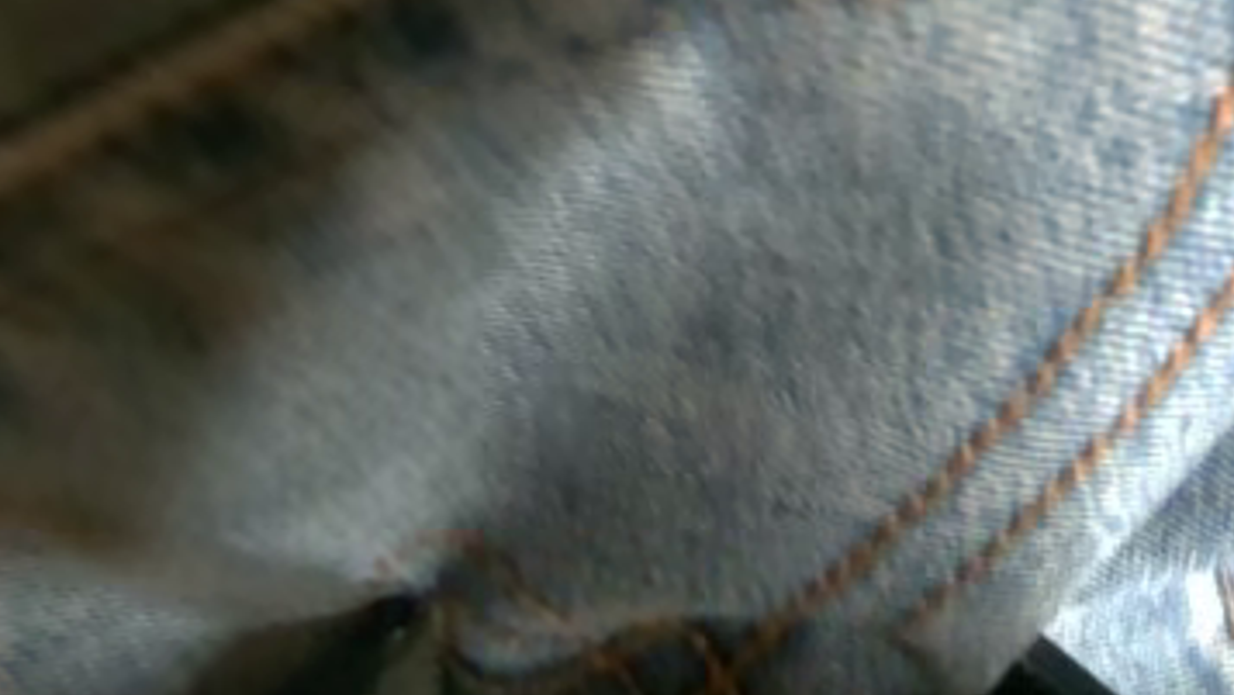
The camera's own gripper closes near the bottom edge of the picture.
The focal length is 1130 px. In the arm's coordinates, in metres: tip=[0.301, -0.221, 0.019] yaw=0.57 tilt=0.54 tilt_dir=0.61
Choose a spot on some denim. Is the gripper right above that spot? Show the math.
Denim: pixel (748, 160)
Spot straight below the gripper: (697, 665)
Offset right in the image ≈ 0.002 m
Offset up in the image ≈ 0.046 m
Image right, in the arm's axes = (cos(yaw), sin(yaw)) = (cos(0.57), sin(0.57)) = (0.842, 0.540)
Image up, in the arm's axes = (-sin(yaw), cos(yaw)) = (-0.540, 0.842)
Move = offset right * image right + offset up * image up = 0.002 * (0.842, 0.540) + 0.046 * (-0.540, 0.842) = (-0.023, 0.040) m
Goal = tip + move = (0.301, -0.221) + (-0.023, 0.040) = (0.278, -0.181) m
Distance to move = sqrt((-0.023)^2 + 0.040^2) = 0.046 m
Lined up (within 0.02 m)? 0.046 >= 0.02, so no
